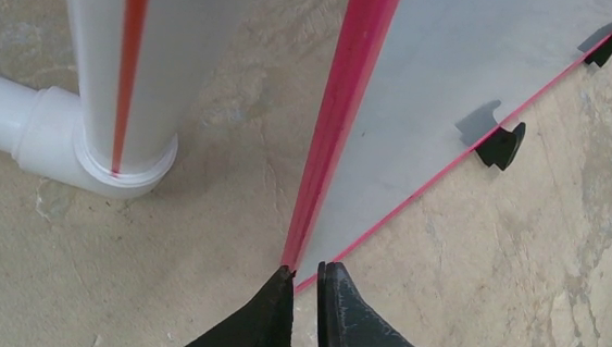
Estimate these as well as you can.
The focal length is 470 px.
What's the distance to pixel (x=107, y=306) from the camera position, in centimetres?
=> I'd estimate 19.4 cm.
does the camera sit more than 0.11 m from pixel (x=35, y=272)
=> yes
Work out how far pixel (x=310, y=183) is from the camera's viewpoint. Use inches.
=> 4.4 in from the camera.
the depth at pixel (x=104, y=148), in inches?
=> Looks like 5.4 in.
